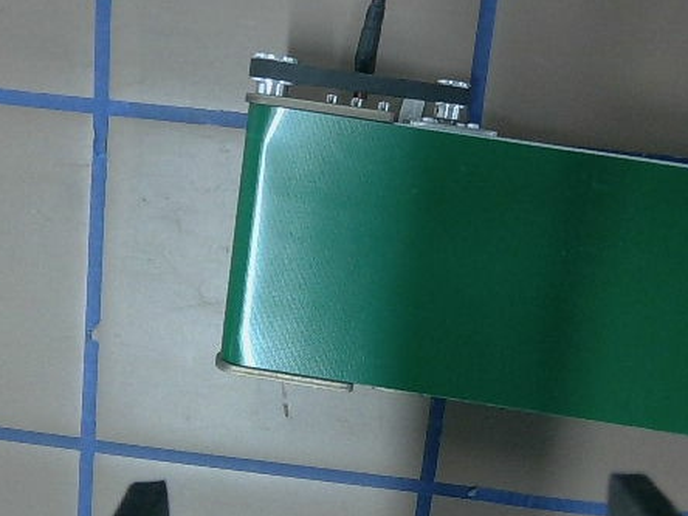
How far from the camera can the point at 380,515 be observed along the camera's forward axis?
51.5 centimetres

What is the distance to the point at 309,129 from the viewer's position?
388 millimetres

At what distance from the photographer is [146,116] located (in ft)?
1.522

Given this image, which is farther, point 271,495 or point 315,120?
point 271,495

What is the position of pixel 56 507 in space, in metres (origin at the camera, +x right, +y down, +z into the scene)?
(-0.210, 0.183, 0.527)

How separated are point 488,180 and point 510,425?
19.2cm

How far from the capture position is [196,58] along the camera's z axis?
0.455 m

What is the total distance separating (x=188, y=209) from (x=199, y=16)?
125 millimetres

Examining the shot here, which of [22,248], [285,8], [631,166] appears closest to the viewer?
[631,166]

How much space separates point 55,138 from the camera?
470mm

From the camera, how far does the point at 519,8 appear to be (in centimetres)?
44.0

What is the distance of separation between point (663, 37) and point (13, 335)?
0.471 meters

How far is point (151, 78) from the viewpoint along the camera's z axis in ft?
1.505

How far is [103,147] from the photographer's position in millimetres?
470

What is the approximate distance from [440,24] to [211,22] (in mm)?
144

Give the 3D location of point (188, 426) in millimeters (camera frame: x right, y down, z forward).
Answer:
(-110, 119, 508)

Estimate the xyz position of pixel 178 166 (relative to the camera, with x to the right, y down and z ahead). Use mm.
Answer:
(-109, -60, 470)

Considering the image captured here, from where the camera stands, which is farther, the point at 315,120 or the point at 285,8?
the point at 285,8

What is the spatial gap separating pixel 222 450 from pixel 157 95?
0.817ft

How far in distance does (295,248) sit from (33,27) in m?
0.232

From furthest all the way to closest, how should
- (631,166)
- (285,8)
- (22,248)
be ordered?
(22,248) → (285,8) → (631,166)

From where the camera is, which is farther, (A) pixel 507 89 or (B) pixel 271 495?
(B) pixel 271 495

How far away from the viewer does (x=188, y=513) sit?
20.57 inches
